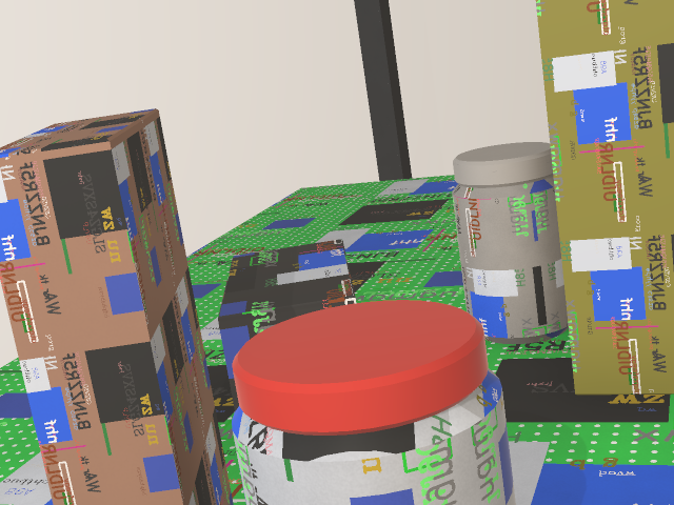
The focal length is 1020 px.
[request] In the actual world, the jar located at [372, 409] is how far from the point at [20, 189]?
[reply] 0.117 m
[request] From where this photo was taken, how far away is the jar located at [372, 409]?
[reply] 0.268 m
[request] The point at [621, 106] — depth?
[reply] 0.456 m
[request] Need the farther of the point at [3, 329] and the point at [20, 189] from the camera.
[reply] the point at [3, 329]
